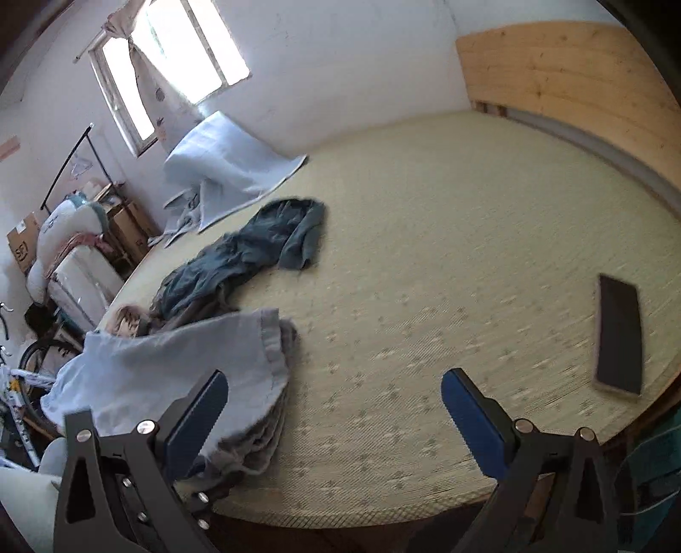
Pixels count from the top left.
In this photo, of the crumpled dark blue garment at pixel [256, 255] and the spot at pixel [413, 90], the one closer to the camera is the crumpled dark blue garment at pixel [256, 255].
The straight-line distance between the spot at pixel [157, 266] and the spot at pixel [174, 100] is 98.2 cm.
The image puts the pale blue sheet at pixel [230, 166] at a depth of 94.1 cm.
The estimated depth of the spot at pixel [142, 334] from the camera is 44.8 cm.
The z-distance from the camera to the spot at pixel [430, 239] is 39.2 cm.
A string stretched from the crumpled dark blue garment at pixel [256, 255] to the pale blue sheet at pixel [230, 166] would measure 71.9 cm.
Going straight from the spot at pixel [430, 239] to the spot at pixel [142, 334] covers 59.3 cm.
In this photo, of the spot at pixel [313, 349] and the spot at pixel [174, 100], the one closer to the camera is the spot at pixel [313, 349].
